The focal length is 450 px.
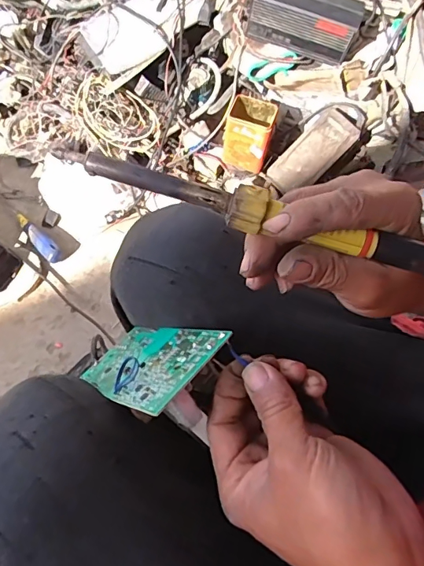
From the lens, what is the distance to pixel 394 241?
25.6 centimetres

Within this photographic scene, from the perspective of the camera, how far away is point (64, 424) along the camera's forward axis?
0.26 m

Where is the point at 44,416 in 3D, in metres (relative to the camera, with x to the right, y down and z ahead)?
(-0.093, 0.073, 0.259)

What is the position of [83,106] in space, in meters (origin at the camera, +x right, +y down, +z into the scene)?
(-0.263, -0.361, 0.898)

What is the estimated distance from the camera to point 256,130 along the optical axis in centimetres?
84.0

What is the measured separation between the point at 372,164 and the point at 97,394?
2.769ft

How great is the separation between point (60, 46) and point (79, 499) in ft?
3.46

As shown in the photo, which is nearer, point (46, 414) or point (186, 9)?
point (46, 414)

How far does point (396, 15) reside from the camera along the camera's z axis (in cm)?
78.4

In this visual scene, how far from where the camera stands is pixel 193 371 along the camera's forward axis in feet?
0.87

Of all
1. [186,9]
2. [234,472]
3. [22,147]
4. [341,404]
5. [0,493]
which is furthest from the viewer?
[22,147]

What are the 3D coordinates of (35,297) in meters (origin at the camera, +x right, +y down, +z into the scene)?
(-0.317, 0.025, 0.817)

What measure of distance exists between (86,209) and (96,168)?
0.67 m

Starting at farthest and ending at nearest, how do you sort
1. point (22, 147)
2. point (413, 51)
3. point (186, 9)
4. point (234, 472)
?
point (22, 147)
point (186, 9)
point (413, 51)
point (234, 472)

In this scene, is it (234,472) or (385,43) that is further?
(385,43)

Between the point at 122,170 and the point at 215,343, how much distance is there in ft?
0.38

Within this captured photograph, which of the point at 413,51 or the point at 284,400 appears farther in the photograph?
the point at 413,51

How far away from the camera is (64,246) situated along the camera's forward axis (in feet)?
2.89

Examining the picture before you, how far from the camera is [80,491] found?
24.3 cm

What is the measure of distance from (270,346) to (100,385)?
123 millimetres

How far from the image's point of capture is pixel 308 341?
1.118ft

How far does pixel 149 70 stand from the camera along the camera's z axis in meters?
0.91

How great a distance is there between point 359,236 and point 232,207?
72mm
